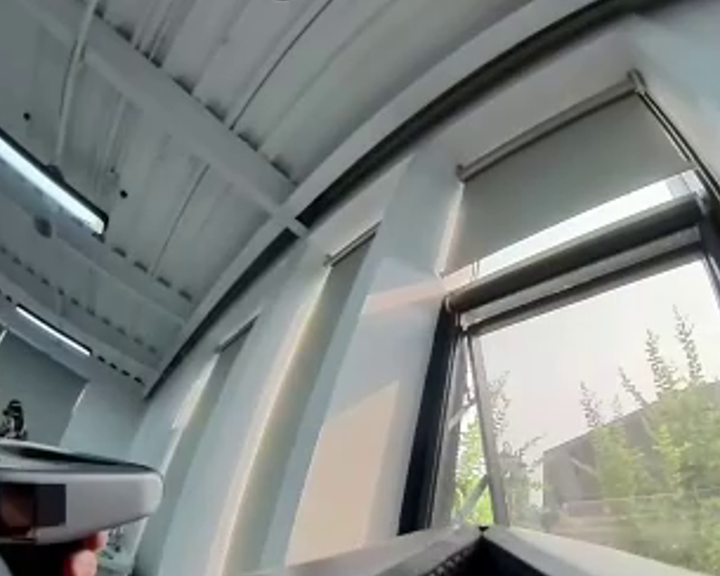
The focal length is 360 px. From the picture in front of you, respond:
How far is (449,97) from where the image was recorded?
1427mm

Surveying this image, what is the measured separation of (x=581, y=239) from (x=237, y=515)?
147.6cm

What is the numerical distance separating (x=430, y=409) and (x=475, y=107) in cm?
108.8

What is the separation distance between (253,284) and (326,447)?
2113 millimetres

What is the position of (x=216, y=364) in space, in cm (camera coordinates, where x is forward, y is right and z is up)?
(301.8, -120.9, -59.6)

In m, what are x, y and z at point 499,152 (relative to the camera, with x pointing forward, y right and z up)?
(1.266, 0.491, 0.528)

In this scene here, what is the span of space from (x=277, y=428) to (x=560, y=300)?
3.668 feet

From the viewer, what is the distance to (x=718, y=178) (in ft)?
1.59

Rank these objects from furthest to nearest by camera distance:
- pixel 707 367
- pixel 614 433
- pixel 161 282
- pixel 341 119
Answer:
pixel 161 282
pixel 341 119
pixel 614 433
pixel 707 367

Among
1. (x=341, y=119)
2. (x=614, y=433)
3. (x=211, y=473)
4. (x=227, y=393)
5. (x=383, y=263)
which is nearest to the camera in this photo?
(x=614, y=433)

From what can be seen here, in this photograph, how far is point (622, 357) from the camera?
2.167ft

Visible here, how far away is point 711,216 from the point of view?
494 mm

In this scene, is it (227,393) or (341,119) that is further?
(341,119)

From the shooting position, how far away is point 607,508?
567 mm

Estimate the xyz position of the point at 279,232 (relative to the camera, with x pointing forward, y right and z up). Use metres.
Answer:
(2.201, -0.469, 0.323)

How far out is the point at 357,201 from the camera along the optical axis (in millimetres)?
1719

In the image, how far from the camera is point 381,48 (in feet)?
4.88

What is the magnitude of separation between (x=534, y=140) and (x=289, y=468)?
127.3cm

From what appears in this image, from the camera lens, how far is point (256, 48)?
168.0cm

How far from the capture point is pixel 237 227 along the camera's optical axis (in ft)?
8.48

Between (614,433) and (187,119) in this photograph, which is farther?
(187,119)

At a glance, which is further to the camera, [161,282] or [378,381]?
[161,282]

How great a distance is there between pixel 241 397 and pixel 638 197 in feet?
5.02
